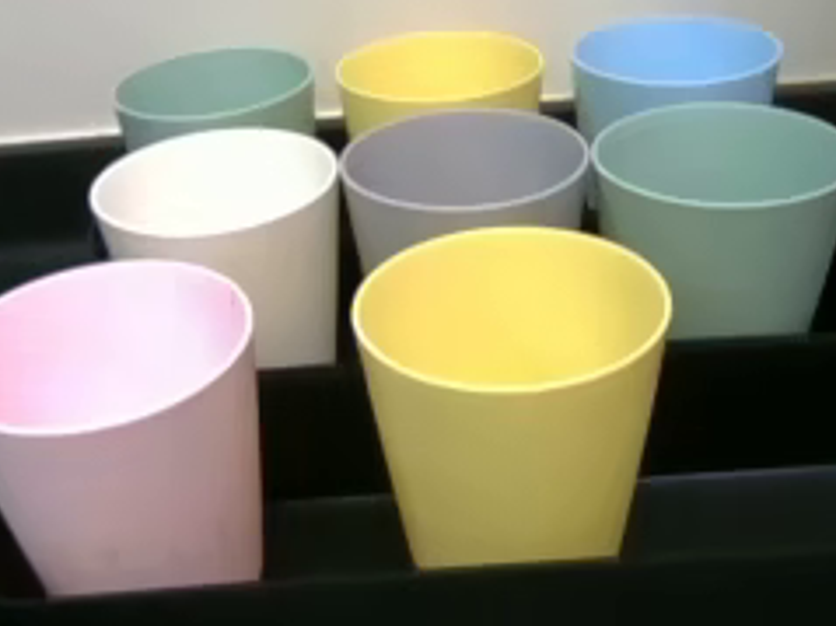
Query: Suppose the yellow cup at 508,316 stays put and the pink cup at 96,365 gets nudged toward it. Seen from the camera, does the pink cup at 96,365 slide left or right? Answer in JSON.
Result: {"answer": "right"}
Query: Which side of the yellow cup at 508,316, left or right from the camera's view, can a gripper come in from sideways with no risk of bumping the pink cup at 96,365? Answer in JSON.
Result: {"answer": "right"}
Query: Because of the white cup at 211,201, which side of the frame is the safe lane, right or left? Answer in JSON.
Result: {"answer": "right"}
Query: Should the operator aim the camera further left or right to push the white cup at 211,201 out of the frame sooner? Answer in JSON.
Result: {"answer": "right"}
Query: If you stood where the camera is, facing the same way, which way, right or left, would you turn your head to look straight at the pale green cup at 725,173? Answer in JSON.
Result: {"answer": "right"}
